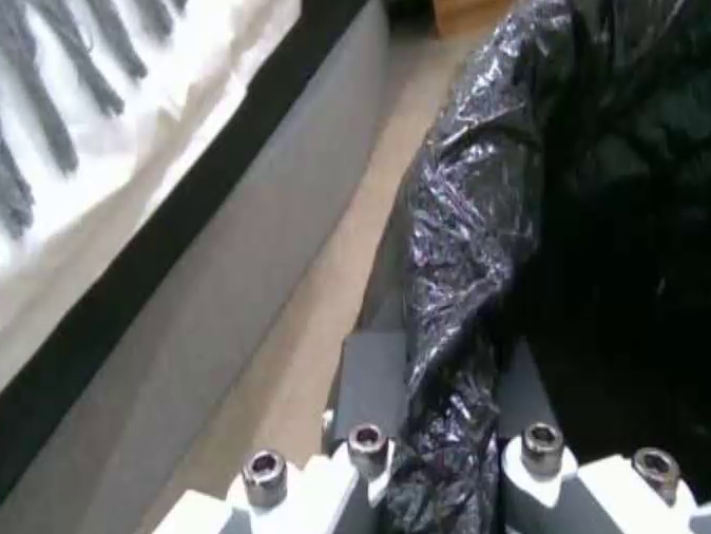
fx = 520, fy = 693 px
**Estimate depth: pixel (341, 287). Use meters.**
0.860 meters

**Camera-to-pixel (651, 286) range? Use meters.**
0.181 meters

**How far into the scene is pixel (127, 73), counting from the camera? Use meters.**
0.514 meters

